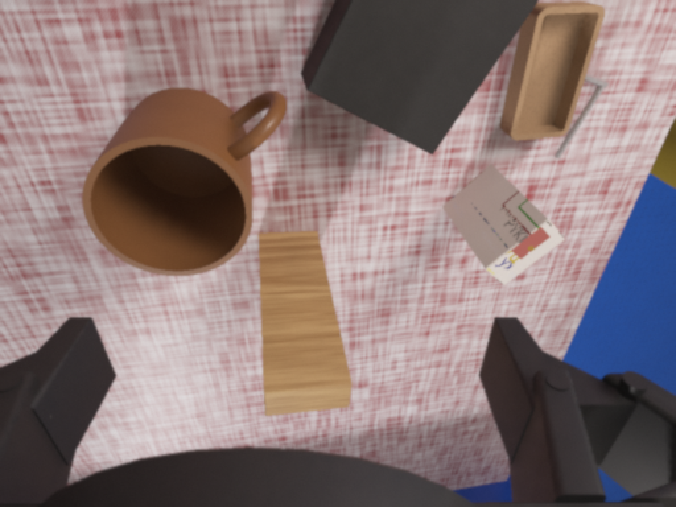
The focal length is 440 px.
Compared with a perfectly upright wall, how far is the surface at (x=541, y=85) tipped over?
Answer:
About 90°.
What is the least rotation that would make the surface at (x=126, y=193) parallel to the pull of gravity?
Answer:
About 1°.
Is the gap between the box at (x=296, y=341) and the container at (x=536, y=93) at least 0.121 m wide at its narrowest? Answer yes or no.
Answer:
Yes.
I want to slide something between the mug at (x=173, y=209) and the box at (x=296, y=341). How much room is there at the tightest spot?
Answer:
About 0.045 m.
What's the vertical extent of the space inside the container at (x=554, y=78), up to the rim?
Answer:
About 0.015 m.
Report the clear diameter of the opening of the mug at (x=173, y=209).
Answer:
About 0.084 m.
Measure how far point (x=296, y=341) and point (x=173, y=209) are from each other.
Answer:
About 0.141 m.
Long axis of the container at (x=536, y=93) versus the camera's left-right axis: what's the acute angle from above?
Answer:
About 89°.
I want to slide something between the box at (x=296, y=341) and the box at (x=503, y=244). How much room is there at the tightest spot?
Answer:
About 0.116 m.
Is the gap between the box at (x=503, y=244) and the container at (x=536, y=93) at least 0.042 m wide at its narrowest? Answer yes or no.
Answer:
No.
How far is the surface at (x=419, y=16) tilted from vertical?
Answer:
About 90°.
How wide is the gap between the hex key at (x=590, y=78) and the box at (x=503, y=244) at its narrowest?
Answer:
About 0.044 m.
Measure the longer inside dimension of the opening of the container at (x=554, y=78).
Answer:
About 0.085 m.
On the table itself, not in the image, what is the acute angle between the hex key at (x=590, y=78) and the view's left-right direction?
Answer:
About 71°.
